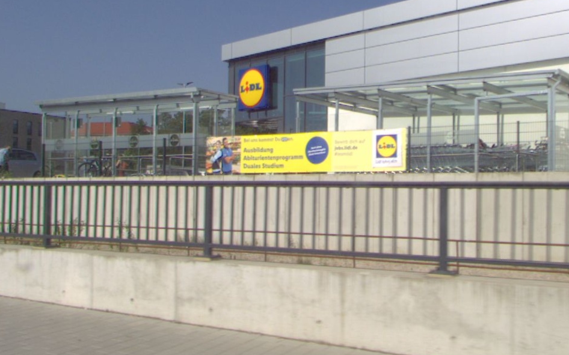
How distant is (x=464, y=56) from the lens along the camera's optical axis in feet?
68.8

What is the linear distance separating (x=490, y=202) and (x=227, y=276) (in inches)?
350

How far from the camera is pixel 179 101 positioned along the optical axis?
1833 centimetres

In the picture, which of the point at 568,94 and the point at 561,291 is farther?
the point at 568,94

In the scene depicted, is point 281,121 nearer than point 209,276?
No

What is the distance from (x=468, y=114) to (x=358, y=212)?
28.2ft

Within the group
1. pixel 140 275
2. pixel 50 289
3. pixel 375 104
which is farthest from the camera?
pixel 375 104

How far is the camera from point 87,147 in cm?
1935

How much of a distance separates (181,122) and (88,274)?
26.7 meters

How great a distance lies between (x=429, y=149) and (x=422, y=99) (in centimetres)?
432

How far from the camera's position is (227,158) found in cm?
1674

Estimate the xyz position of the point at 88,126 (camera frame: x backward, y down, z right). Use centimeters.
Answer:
(-2273, -186, -734)

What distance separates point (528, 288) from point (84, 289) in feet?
22.3

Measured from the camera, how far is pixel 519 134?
1963 cm

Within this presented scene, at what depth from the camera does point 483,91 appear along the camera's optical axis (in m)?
17.0

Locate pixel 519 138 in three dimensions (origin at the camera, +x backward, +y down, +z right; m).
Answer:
(-19.68, -1.29, 8.02)

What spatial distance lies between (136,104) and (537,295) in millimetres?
13745

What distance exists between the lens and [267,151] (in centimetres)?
1616

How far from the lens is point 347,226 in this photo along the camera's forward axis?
14744 millimetres

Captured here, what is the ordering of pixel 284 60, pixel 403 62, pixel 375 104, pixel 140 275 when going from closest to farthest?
pixel 140 275, pixel 375 104, pixel 403 62, pixel 284 60

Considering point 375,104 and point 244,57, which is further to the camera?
point 244,57

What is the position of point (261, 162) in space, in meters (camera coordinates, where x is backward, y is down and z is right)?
(-16.24, -0.39, -0.62)

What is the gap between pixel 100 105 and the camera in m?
19.9
